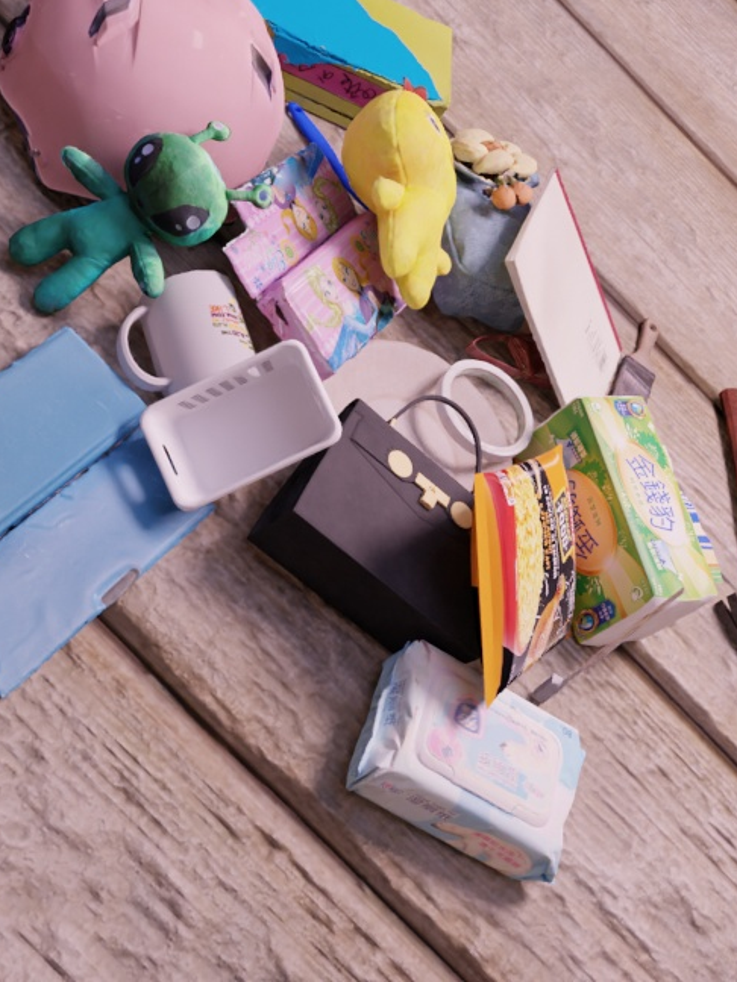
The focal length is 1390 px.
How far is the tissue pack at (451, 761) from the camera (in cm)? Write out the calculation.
Endpoints: (371, 705), (569, 815)
Real size ≈ 16.3 cm
Size in the image = √((569 − 371)² + (815 − 705)²) = 227 px
Depth = focal length × real size ÷ size in the image = 1390 × 16.3 ÷ 227 = 99.8 cm
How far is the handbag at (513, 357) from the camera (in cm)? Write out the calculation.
Endpoints: (466, 347), (550, 387)
Real size ≈ 8.3 cm
Size in the image = √((550 − 466)² + (387 − 347)²) = 93 px
Depth = focal length × real size ÷ size in the image = 1390 × 8.3 ÷ 93 = 124.1 cm
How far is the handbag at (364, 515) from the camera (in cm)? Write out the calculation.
Endpoints: (279, 490), (479, 656)
Real size ≈ 19.8 cm
Size in the image = √((479 − 279)² + (656 − 490)²) = 260 px
Depth = focal length × real size ÷ size in the image = 1390 × 19.8 ÷ 260 = 105.9 cm
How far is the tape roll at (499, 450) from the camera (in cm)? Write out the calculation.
Endpoints: (466, 359), (511, 457)
Real size ≈ 9.2 cm
Size in the image = √((511 − 466)² + (457 − 359)²) = 108 px
Depth = focal length × real size ÷ size in the image = 1390 × 9.2 ÷ 108 = 118.4 cm
